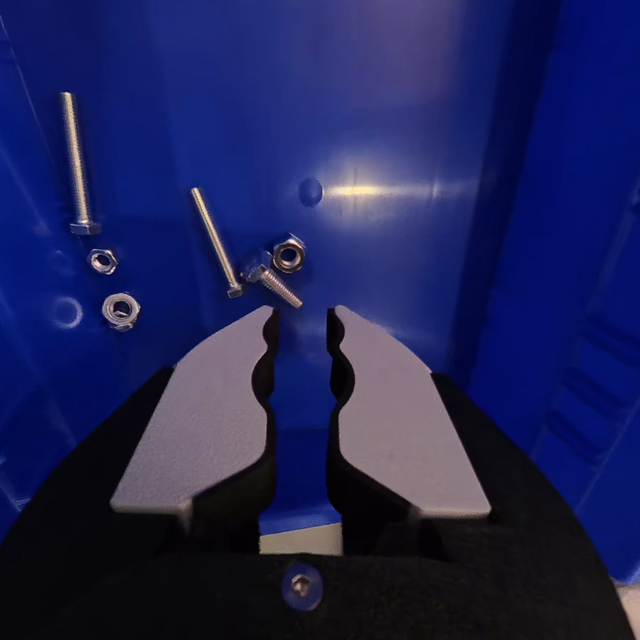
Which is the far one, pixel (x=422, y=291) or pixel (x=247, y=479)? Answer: Checking pixel (x=422, y=291) against pixel (x=247, y=479), the farther from the camera turns out to be pixel (x=422, y=291).
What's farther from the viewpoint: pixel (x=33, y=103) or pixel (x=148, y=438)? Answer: In terms of distance to the camera, between pixel (x=33, y=103) and pixel (x=148, y=438) the larger belongs to pixel (x=33, y=103).
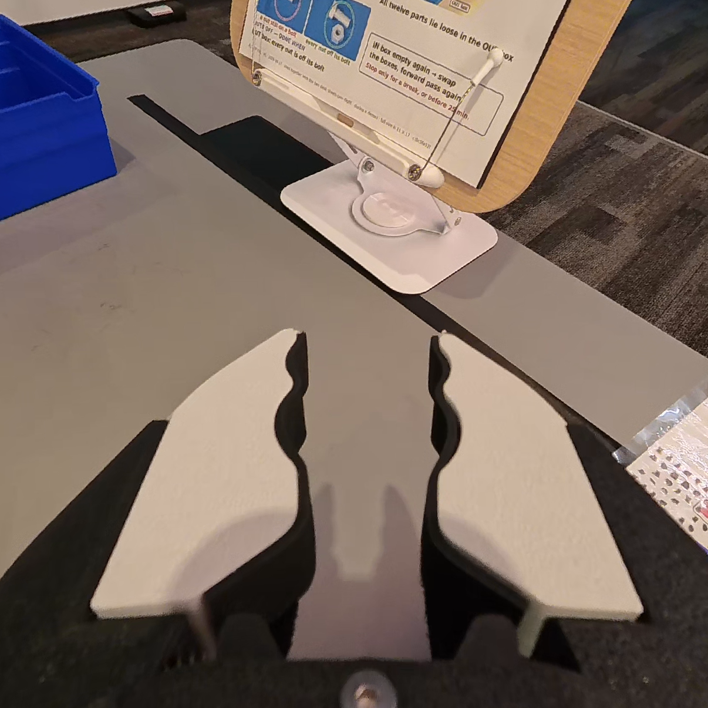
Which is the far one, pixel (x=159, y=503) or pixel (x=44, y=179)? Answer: Checking pixel (x=159, y=503) against pixel (x=44, y=179), the farther from the camera turns out to be pixel (x=44, y=179).
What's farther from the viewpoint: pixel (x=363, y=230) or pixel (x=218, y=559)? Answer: In terms of distance to the camera, between pixel (x=363, y=230) and pixel (x=218, y=559) the larger belongs to pixel (x=363, y=230).
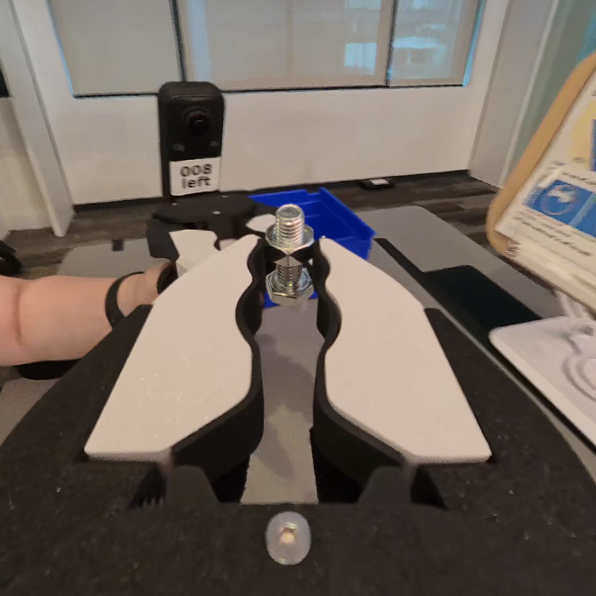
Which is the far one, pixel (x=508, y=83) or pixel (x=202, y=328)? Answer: Checking pixel (x=508, y=83) against pixel (x=202, y=328), the farther from the camera turns out to be pixel (x=508, y=83).
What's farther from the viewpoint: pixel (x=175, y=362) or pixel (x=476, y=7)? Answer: In terms of distance to the camera, between pixel (x=175, y=362) and pixel (x=476, y=7) the larger belongs to pixel (x=476, y=7).
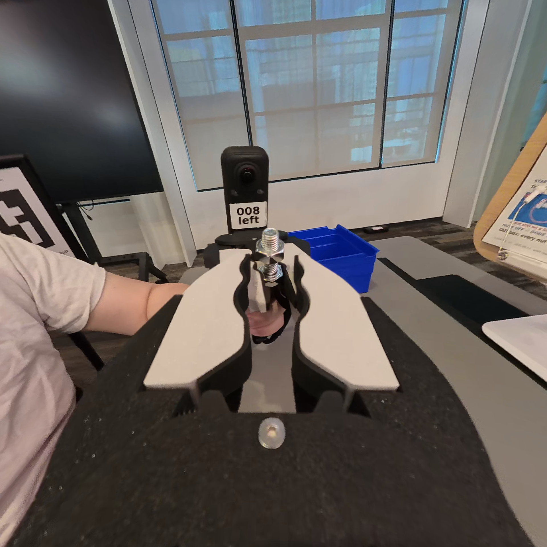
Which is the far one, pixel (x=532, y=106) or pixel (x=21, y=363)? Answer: Checking pixel (x=532, y=106) against pixel (x=21, y=363), the farther from the camera turns out to be pixel (x=532, y=106).
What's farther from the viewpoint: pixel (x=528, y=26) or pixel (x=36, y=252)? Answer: In terms of distance to the camera, between pixel (x=528, y=26) and pixel (x=36, y=252) the larger belongs to pixel (x=528, y=26).
